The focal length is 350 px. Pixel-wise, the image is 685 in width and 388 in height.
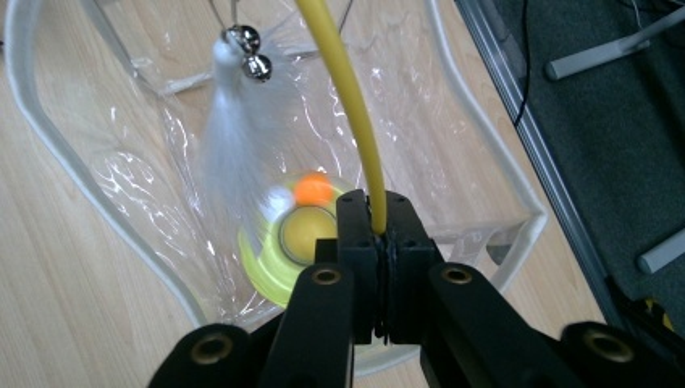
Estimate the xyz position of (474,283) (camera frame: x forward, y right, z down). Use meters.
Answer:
(0.069, 0.026, 0.018)

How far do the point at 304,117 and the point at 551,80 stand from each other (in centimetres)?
129.8

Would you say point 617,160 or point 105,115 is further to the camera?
point 617,160

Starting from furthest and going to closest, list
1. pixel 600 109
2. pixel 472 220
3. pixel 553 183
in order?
pixel 600 109, pixel 553 183, pixel 472 220

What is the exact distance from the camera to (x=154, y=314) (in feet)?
1.060

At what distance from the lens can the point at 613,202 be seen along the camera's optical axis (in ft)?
4.300

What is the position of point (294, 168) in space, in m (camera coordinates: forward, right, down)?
(0.367, -0.049, -0.026)

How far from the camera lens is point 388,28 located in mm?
416

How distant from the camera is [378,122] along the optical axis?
398mm

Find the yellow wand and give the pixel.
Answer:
(343,97)

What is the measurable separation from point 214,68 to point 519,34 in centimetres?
132.9

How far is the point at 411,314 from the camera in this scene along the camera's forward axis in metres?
0.082

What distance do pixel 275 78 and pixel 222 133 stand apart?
8.2cm

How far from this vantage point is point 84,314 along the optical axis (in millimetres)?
311

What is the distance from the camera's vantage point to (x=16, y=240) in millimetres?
307

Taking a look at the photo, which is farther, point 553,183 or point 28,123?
point 553,183

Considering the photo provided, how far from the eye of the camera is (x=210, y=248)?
0.341 metres
